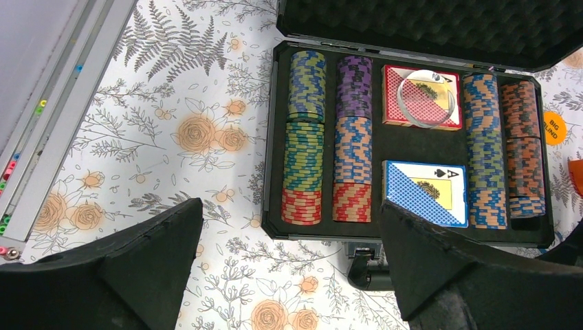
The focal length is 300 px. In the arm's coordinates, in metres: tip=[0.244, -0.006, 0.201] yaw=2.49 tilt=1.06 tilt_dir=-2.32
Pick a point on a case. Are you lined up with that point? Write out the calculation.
Case: at (500, 34)
Spot straight below the gripper: (265, 213)
Gap right in the picture ≈ 0.259 m
Gap up in the picture ≈ 0.198 m
Picture right, in the arm's axes = (cos(yaw), sin(yaw)) = (cos(2.49), sin(2.49)) = (-0.795, 0.606)
Picture up, in the arm's axes = (-sin(yaw), cos(yaw)) = (-0.606, -0.795)
Move = gap right × picture right + gap up × picture up = 0.259 × (-0.795, 0.606) + 0.198 × (-0.606, -0.795) = (-0.326, 0.000) m
Target = tip + move = (0.244, -0.006) + (-0.326, 0.000) = (-0.082, -0.006) m
Distance to move = √((-0.326)² + 0.000²) = 0.326 m
Lined up (within 0.02 m)? 0.326 ≥ 0.02, so no
